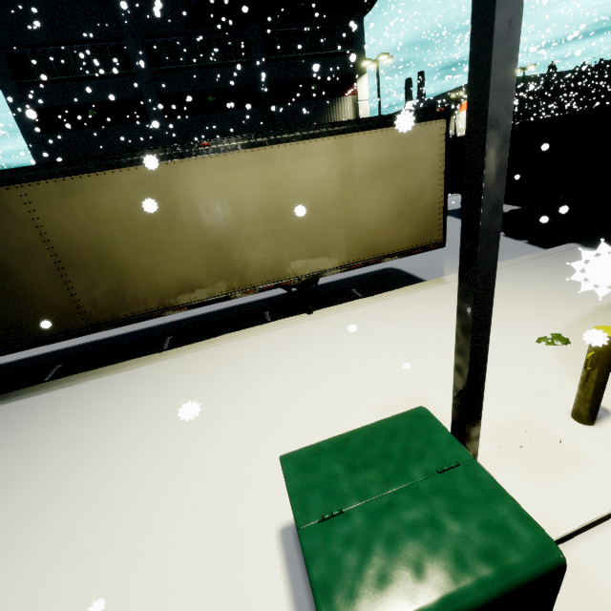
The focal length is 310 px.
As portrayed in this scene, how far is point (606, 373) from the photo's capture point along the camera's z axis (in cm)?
312

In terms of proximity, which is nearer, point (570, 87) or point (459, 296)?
point (459, 296)

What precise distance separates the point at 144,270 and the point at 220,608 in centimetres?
494

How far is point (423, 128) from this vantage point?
606cm

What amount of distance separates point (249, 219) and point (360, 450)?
15.1ft

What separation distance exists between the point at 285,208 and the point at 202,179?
1.55 meters

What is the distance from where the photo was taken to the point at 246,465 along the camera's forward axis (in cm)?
362

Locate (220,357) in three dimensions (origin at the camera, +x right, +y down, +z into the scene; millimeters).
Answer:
(-1674, 1019, 5984)

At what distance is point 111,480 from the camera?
12.2 ft

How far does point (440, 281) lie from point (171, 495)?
7.01 m

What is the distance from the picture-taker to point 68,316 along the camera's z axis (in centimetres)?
551

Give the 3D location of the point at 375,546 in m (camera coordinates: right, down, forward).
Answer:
(0.42, 1.43, 1.81)

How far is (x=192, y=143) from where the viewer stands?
5129 mm

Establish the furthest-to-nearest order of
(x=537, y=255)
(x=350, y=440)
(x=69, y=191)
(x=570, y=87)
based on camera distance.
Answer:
1. (x=570, y=87)
2. (x=537, y=255)
3. (x=69, y=191)
4. (x=350, y=440)

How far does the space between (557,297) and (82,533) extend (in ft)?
27.2

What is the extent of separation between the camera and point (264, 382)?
5.04 meters

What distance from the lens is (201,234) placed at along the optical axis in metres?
5.64

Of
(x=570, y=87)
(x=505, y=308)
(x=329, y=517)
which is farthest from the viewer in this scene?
(x=570, y=87)

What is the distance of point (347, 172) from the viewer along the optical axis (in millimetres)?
5961

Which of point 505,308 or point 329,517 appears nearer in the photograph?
point 329,517

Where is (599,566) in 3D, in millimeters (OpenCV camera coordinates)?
(2339, 2080, 2434)

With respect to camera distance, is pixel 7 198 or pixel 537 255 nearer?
pixel 7 198

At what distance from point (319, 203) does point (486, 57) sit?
4.47m
